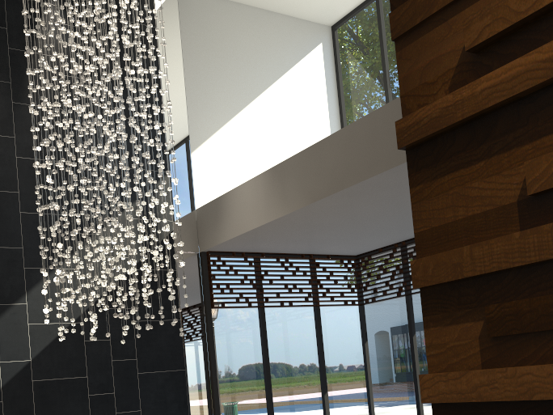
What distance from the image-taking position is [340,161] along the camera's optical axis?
602cm

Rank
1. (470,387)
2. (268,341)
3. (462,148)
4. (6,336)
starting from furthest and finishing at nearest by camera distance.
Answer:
(268,341) > (6,336) > (462,148) > (470,387)

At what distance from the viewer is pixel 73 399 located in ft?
22.1

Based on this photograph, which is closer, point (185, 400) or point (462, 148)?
point (462, 148)

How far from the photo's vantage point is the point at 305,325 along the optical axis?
337 inches

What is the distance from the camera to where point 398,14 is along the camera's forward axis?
4.07 feet

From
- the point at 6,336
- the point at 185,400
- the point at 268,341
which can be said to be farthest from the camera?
the point at 268,341

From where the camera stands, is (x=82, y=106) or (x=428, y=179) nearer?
(x=428, y=179)

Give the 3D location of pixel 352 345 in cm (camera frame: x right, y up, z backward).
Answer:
(100, -178, -891)

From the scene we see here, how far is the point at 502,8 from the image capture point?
1046 mm

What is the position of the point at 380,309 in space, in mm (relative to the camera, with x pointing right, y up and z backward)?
(1322, -1290, -8817)

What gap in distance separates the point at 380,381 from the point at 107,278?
3714mm

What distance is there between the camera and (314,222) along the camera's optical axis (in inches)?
277

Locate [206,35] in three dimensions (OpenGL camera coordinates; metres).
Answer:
(-0.84, 1.98, -8.83)

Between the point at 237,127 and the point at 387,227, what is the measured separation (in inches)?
91.3

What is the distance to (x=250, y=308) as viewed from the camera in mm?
8181

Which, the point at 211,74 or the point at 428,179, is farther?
the point at 211,74

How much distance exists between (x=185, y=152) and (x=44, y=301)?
2424 mm

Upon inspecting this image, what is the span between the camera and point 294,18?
382 inches

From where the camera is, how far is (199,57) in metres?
8.69

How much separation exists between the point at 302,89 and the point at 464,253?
28.1ft

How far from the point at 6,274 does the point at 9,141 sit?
1.34 m

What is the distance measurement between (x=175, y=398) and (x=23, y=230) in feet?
7.68
